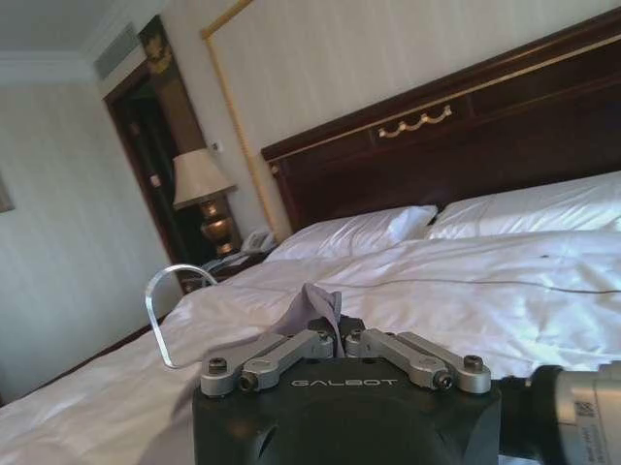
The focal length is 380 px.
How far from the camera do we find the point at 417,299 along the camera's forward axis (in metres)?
0.91

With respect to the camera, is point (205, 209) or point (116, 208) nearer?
point (205, 209)

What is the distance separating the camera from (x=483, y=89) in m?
1.53

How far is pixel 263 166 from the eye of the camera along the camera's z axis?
98.41 inches

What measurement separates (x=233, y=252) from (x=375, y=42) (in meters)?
1.56

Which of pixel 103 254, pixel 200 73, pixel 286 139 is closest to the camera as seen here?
pixel 286 139

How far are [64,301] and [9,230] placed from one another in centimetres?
66.8

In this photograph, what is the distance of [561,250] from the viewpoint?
2.870ft

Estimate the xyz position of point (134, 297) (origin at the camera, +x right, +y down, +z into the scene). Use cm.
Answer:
(-160.6, 55.3, 343.4)

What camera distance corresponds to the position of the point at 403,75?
1755mm

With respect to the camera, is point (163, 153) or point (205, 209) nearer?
point (205, 209)

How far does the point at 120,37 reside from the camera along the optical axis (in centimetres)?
290.7

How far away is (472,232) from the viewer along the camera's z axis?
1.30 metres

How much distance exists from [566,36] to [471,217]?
2.306 ft

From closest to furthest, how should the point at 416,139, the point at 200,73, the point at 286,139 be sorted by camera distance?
the point at 416,139, the point at 286,139, the point at 200,73

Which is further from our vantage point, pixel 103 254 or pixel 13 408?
pixel 103 254

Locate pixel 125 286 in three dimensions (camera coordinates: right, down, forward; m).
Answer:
(-1.663, 0.442, 3.388)

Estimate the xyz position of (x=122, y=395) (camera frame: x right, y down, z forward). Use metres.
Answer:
(-0.521, 0.438, 1.042)

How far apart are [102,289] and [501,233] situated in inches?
125.85

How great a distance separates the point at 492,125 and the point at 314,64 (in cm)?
96.4

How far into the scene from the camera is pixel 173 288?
371.5 centimetres

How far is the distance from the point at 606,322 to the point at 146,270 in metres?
3.55

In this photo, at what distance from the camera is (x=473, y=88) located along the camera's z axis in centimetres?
155.3
